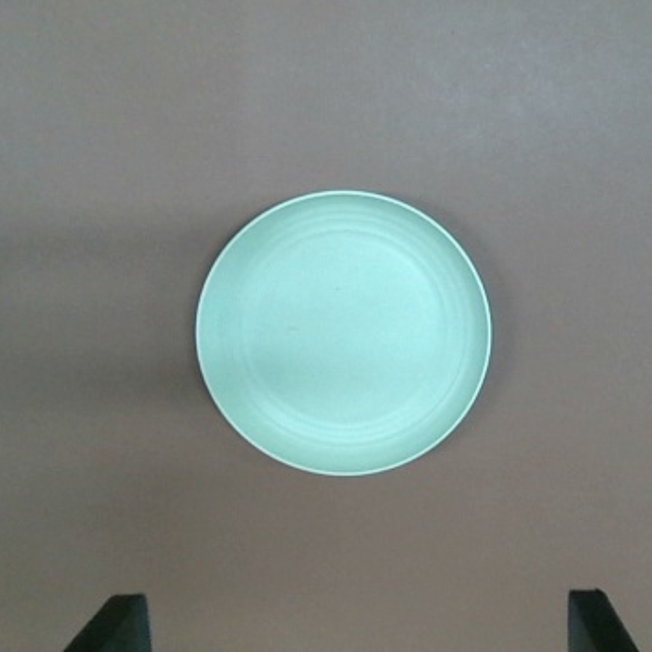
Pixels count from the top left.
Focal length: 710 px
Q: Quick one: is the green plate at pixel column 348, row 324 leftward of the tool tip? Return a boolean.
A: true
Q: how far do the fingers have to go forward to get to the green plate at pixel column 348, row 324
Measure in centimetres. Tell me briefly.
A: 40.1 centimeters more.
